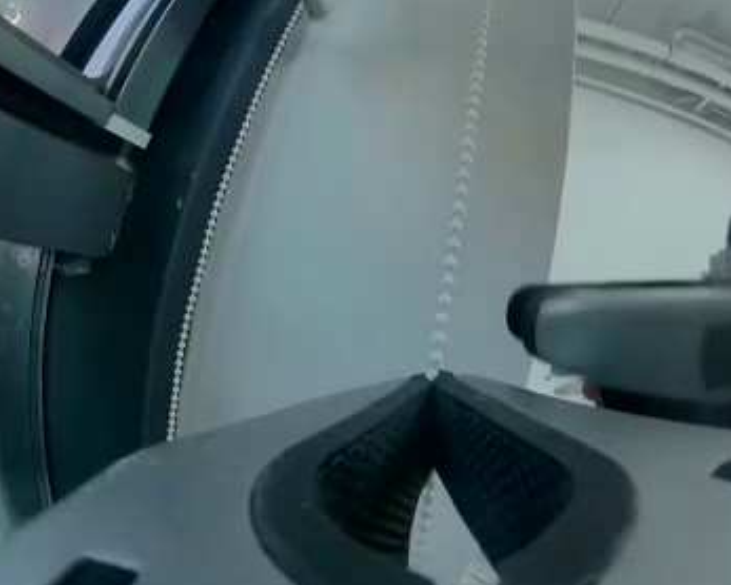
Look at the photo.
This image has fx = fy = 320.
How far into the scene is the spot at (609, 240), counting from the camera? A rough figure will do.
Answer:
146 cm.
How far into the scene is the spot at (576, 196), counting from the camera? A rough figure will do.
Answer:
149 cm.
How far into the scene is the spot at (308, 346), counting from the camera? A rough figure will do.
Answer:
21 cm.
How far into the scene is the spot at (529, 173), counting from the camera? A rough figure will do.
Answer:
17 cm.
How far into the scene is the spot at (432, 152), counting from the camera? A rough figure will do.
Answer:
18 cm.
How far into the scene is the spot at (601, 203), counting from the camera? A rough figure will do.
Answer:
146 cm.
